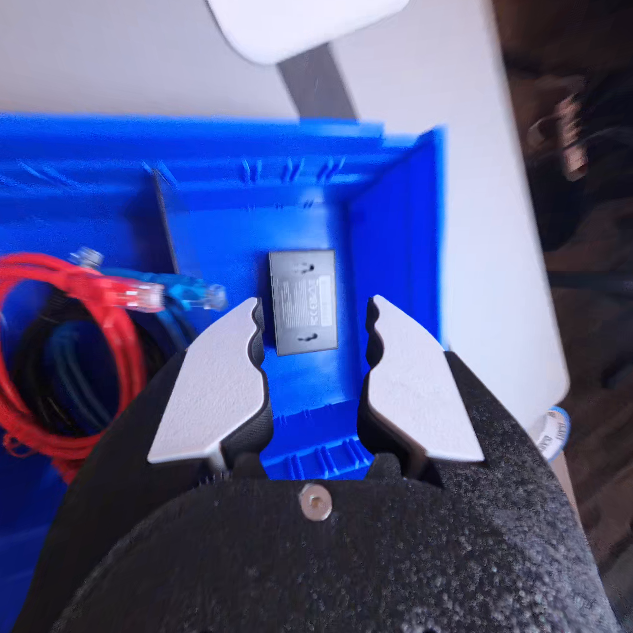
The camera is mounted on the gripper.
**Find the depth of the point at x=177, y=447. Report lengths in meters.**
Approximately 0.063 meters.

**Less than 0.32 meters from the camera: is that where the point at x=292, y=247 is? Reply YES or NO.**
YES.

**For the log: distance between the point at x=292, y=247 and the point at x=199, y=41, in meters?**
Approximately 0.152 meters.

